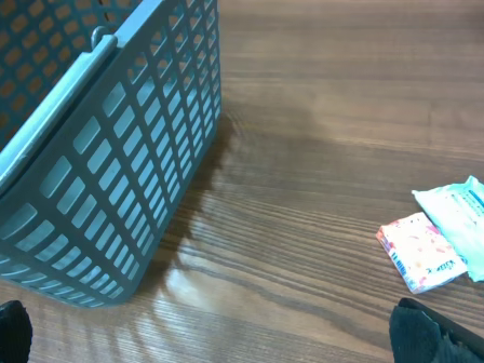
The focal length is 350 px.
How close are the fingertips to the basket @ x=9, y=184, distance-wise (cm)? 12.8 cm
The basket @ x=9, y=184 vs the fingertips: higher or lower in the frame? higher
